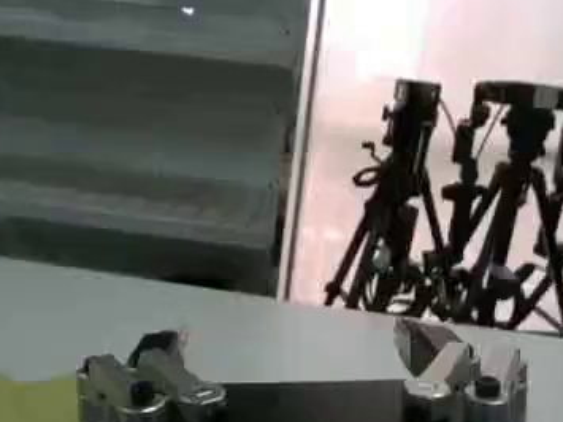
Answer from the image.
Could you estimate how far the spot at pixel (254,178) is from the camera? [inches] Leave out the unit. 55.7
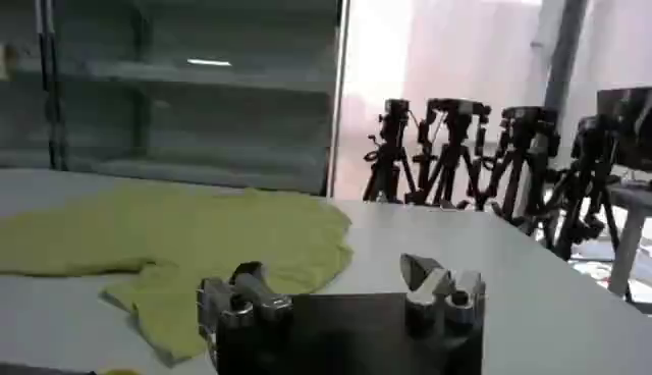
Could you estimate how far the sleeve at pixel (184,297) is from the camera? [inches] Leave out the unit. 13.2
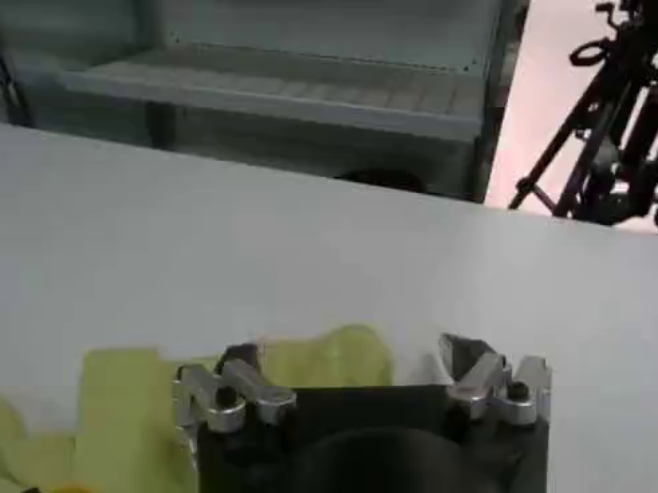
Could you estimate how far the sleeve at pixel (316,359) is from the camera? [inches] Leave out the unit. 8.8
